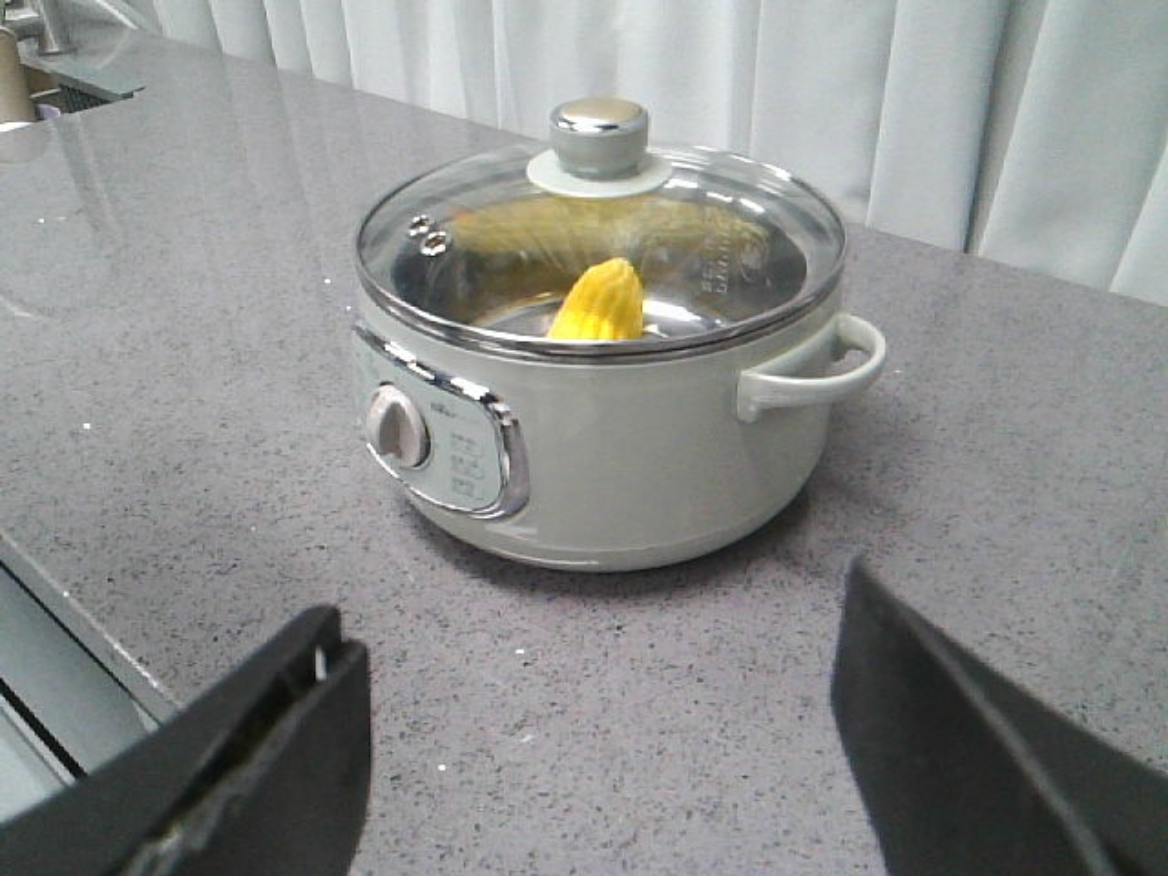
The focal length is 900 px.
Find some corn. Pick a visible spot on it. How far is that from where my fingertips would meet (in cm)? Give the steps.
Where the fingertips would meet: pixel (601, 663), depth ≈ 11.7 cm
Corn: pixel (603, 305), depth ≈ 46.7 cm
Ahead = object depth − fingertip depth = 46.7 − 11.7 = 35.0 cm
Right of the fingertips ≈ 1.0 cm
Down from the fingertips ≈ -9.0 cm
Total distance = √(ahead² + right² + down²) = √(35.0² + 1.0² + (-9.0)²) = 36.2 cm
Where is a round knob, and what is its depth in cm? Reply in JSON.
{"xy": [395, 429], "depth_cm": 40.5}
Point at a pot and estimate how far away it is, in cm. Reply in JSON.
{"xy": [643, 451], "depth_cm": 37.4}
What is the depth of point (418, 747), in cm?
36.7
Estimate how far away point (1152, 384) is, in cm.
57.2
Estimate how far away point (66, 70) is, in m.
1.207
